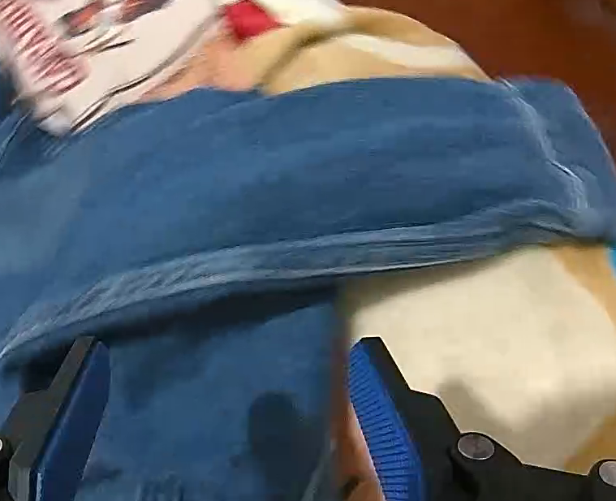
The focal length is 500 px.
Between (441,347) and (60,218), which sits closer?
(441,347)

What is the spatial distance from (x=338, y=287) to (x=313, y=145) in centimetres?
6.1

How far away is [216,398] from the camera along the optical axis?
19.3 cm

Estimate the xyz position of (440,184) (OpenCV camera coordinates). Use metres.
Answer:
(0.055, -0.027, 0.203)

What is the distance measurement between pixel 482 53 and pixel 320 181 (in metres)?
0.860

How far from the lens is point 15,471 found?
0.064m

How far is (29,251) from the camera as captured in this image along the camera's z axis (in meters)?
0.264

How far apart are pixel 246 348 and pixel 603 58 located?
974 mm

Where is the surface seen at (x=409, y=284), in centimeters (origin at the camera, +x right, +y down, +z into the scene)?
(4.2, 1.4, 20.5)

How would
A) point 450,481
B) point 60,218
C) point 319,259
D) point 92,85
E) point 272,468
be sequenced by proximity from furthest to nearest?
point 92,85
point 60,218
point 319,259
point 272,468
point 450,481

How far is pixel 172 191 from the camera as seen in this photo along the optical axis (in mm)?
212

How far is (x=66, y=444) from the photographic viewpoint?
7.6 cm

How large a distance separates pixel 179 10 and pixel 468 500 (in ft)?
1.401

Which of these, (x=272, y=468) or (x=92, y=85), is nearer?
(x=272, y=468)

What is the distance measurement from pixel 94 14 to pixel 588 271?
488mm

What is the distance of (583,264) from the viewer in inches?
7.98

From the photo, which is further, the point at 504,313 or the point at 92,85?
the point at 92,85

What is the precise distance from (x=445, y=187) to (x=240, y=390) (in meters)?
0.116

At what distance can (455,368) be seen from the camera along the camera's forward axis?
0.605ft

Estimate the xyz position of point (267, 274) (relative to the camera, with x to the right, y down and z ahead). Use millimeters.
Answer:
(-15, 9, 189)

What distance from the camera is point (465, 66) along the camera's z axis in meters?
0.297

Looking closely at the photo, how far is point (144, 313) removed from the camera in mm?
186

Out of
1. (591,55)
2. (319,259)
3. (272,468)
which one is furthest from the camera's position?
(591,55)
